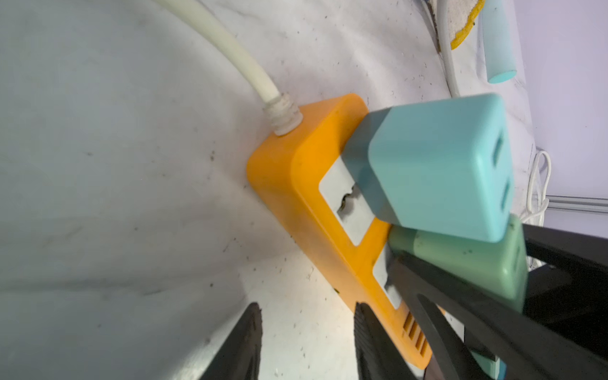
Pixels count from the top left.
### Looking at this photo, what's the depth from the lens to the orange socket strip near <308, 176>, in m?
0.083 m

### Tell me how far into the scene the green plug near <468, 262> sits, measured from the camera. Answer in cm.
9.0 cm

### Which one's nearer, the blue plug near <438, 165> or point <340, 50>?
The blue plug near <438, 165>

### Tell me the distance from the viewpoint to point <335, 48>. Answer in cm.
12.6 cm

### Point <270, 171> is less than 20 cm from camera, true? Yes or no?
Yes

